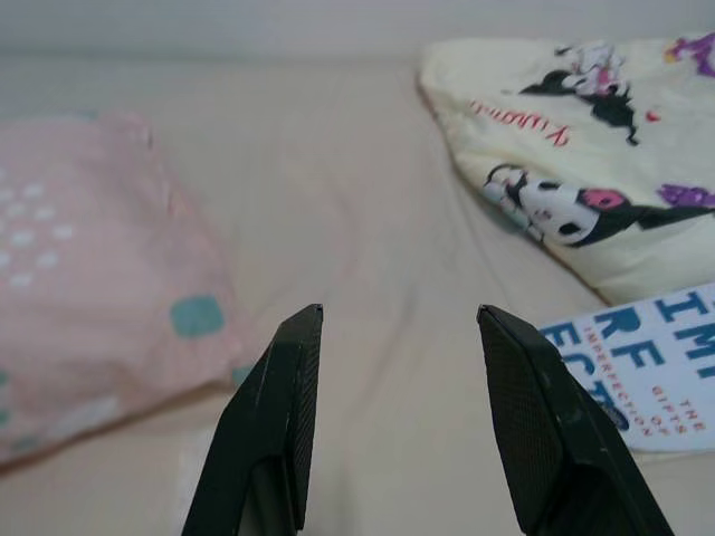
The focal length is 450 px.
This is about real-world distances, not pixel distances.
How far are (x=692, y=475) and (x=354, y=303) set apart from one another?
33.5 centimetres

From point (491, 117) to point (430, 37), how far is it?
0.316 metres

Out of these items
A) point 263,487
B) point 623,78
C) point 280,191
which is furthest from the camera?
point 623,78

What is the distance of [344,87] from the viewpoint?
0.815m

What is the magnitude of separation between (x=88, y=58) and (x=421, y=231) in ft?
2.452

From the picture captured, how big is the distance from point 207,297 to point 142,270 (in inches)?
2.14

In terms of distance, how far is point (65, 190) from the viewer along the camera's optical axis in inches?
15.00

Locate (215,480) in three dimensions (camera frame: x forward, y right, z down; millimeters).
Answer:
(64, -21, 31)

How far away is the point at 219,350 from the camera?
1.208 ft

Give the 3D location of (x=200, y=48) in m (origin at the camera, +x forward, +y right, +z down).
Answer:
(0.855, -0.301, -0.407)

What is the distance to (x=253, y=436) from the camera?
0.069 metres

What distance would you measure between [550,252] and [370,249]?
0.712ft

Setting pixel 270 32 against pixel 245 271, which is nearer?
pixel 245 271

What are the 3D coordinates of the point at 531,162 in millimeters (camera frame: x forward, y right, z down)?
(571, 217, -127)

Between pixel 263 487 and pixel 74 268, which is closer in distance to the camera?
pixel 263 487

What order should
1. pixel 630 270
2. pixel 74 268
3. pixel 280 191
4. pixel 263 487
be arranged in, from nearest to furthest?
pixel 263 487 → pixel 74 268 → pixel 630 270 → pixel 280 191

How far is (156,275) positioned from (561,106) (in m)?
0.609

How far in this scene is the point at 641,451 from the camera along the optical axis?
37.3 centimetres

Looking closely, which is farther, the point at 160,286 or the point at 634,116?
the point at 634,116

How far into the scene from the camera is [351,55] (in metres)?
0.877

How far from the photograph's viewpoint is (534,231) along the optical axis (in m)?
0.539

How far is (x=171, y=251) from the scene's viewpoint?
386mm

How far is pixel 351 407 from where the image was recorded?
1.366 feet
